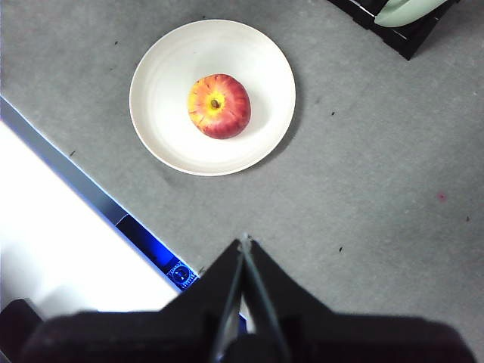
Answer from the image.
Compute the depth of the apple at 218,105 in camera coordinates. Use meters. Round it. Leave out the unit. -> 0.37
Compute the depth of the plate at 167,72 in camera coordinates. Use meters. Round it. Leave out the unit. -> 0.44
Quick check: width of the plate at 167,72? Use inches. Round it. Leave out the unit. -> 8
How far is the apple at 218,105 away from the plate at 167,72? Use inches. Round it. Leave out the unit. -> 4
